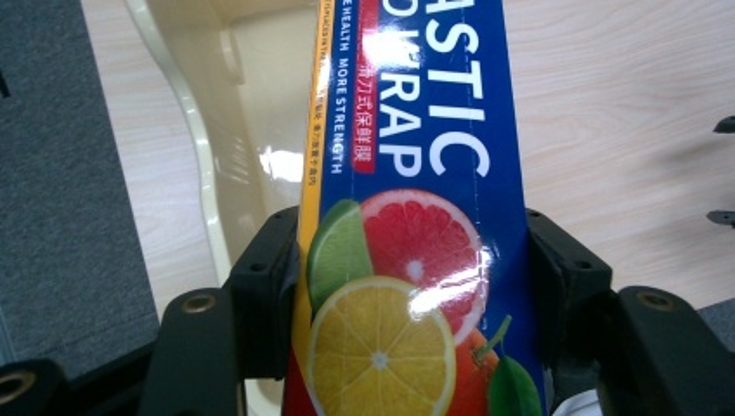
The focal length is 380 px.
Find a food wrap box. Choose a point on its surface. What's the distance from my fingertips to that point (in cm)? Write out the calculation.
Where the fingertips would meet: at (399, 233), depth ≈ 11.4 cm
Food wrap box: at (415, 337), depth ≈ 7.8 cm
Ahead = object depth - fingertip depth = 7.8 - 11.4 = -3.6 cm
Right of the fingertips ≈ 0.0 cm
Down from the fingertips ≈ 1.9 cm
Total distance = sqrt(ahead^2 + right^2 + down^2) = sqrt((-3.6)^2 + 0.0^2 + 1.9^2) = 4.1 cm
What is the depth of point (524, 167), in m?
0.421
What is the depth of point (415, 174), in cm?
9.1
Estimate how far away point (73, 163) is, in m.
0.933
